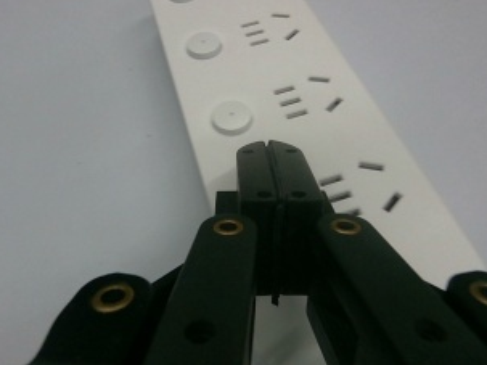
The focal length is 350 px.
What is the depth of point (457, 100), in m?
0.167
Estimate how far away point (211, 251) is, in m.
0.068
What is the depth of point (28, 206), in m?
0.151
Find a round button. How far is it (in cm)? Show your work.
Pixel: (230, 114)
Edges: (212, 118), (253, 118)
Apparent span = 253 - 212 = 41 px
Physical span ≈ 1.4 cm
Depth = focal length * physical span / apparent span = 350 * 1.4 / 41 = 12.0 cm
